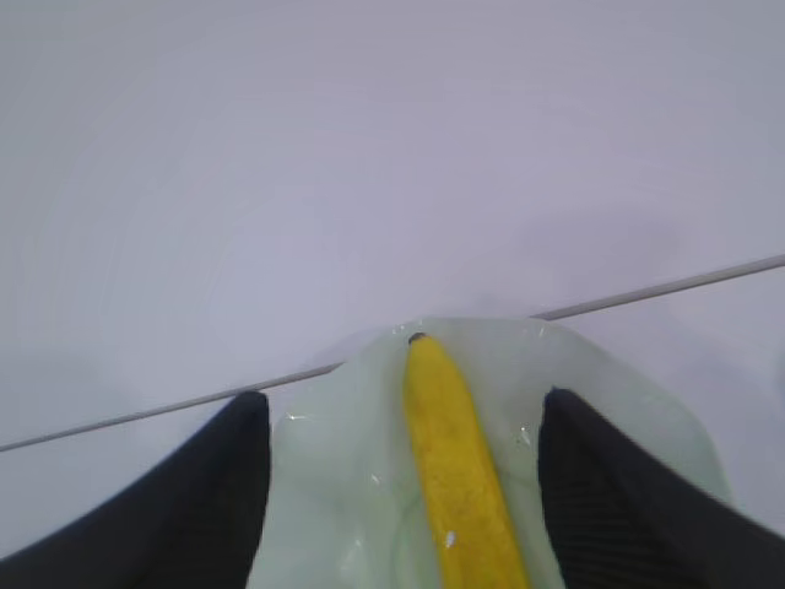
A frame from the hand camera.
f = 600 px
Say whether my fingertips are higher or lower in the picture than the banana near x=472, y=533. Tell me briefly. The fingertips are higher in the picture.
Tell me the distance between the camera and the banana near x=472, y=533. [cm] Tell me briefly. It's roughly 27.2 centimeters from the lens.
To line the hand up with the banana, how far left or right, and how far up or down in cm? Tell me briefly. 3.3 centimeters to the right and 13.3 centimeters down.
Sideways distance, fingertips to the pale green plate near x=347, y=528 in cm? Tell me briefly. Something like 2.6 centimeters to the left.
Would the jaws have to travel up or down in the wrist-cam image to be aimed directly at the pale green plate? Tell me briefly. Looks like down.
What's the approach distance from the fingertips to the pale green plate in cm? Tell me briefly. Around 13.9 centimeters forward.
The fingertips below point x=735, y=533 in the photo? No.
